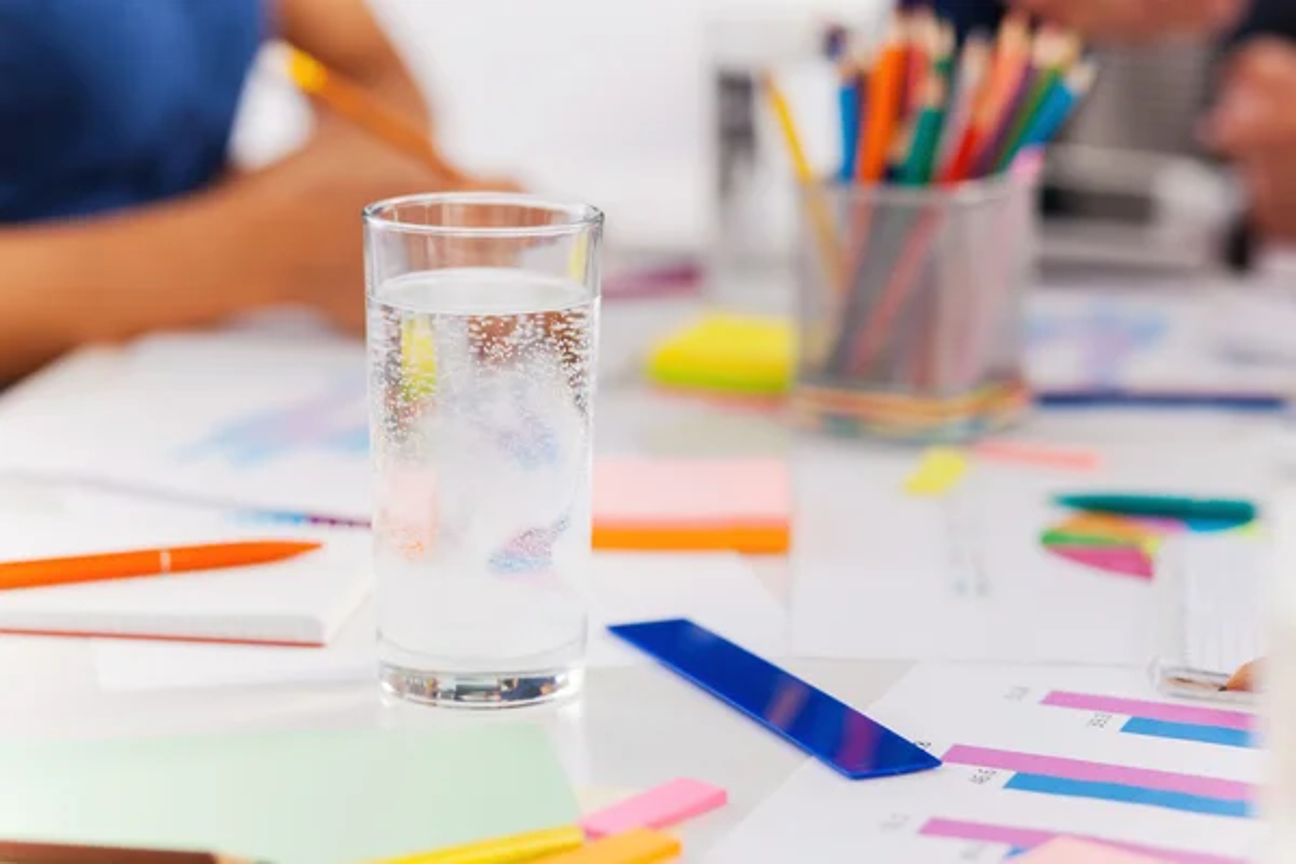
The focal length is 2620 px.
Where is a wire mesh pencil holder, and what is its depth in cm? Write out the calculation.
Location: (914, 309)
Endpoints: (875, 437), (951, 186)
Span in pixels = √((951 - 875)² + (437 - 186)²) = 262 px
True span ≈ 9.8 cm
Distance = focal length × true span / span in pixels = 2620 × 9.8 / 262 = 98.0 cm
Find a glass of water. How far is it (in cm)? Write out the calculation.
Location: (482, 441)
Endpoints: (478, 705), (482, 195)
Span in pixels = √((482 - 478)² + (705 - 195)²) = 510 px
True span ≈ 14.2 cm
Distance = focal length × true span / span in pixels = 2620 × 14.2 / 510 = 72.9 cm
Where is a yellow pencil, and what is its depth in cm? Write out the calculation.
Location: (806, 182)
Endpoints: (767, 74), (841, 284)
Span in pixels = √((841 - 767)² + (284 - 74)²) = 223 px
True span ≈ 8.3 cm
Distance = focal length × true span / span in pixels = 2620 × 8.3 / 223 = 97.5 cm
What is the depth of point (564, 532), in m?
0.735
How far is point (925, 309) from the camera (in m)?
0.976
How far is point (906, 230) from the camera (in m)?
0.971
